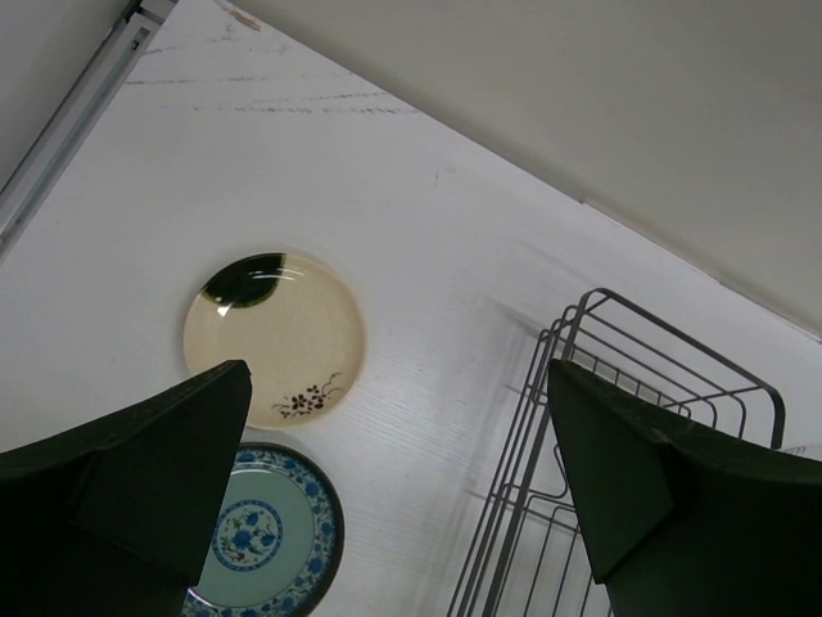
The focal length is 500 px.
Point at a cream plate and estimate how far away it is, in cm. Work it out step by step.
Location: (289, 341)
Endpoints: (212, 276), (344, 396)
Apparent size = sqrt((344 - 212)^2 + (396 - 276)^2) = 178 px
Real size: about 15.1 cm
Distance from the camera = focal length * real size / apparent size = 500 * 15.1 / 178 = 42.4 cm
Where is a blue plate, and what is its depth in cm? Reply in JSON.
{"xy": [263, 534], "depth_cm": 40.2}
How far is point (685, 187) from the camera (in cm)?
52.7
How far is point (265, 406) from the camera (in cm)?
42.1
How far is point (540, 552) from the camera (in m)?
0.486
